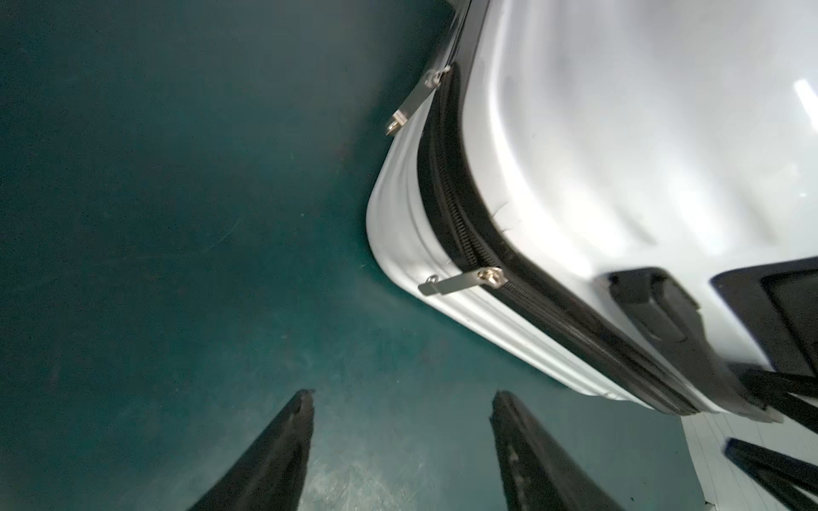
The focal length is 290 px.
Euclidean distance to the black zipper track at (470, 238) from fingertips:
89 mm
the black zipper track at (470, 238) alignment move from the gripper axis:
right: 34 mm; up: 24 mm
